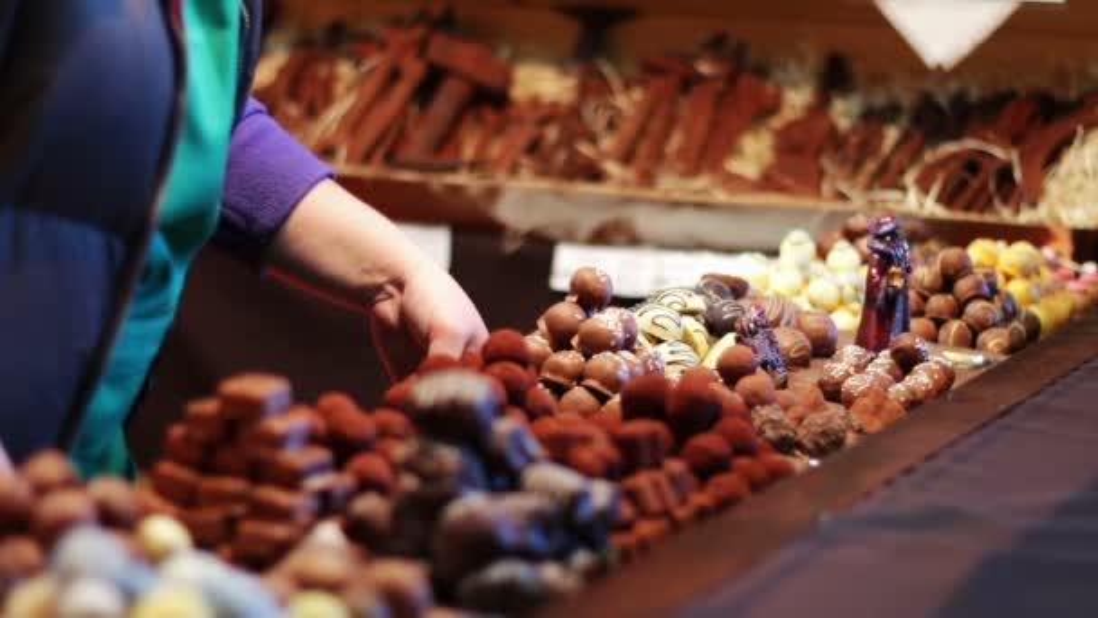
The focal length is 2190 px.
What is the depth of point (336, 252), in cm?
205.2
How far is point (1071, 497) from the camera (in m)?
1.585
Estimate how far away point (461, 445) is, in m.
1.397
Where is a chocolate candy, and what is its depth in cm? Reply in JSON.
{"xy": [455, 405], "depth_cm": 138.7}
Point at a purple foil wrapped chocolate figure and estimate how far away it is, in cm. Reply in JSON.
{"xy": [885, 286], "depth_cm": 217.0}
